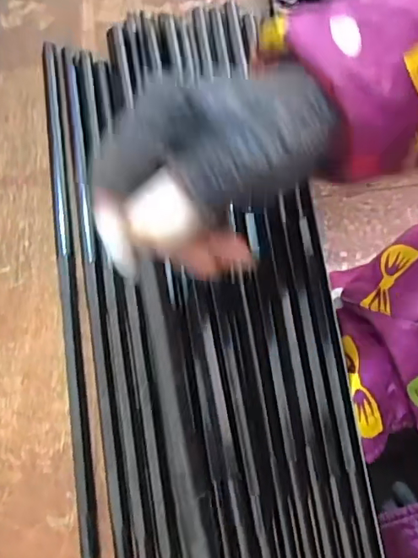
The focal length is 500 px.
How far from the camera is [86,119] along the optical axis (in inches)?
15.31

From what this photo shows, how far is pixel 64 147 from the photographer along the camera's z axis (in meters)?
0.388

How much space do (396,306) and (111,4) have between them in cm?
35.6

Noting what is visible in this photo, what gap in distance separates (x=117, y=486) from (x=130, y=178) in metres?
0.180

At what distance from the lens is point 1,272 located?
1.168 ft

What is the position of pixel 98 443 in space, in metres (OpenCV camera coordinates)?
(-0.063, 0.096, 0.303)

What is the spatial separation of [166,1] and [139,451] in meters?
0.372

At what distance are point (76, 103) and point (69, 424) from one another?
0.244m

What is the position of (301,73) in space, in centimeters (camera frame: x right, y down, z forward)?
(4.4, -9.7, 22.8)

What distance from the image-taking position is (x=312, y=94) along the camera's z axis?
8.79 inches

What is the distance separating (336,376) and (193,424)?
9.2 centimetres

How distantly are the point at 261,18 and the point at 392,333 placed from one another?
28.5 centimetres

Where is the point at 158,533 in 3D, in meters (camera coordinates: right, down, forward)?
(-0.026, 0.139, 0.282)

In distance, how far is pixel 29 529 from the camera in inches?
11.57

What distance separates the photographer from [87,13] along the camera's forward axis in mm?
450

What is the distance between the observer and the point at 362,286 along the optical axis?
0.358 metres

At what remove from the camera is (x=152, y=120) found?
21.2cm

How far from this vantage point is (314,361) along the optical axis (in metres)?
0.313

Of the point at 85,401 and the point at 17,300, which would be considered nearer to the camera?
the point at 85,401
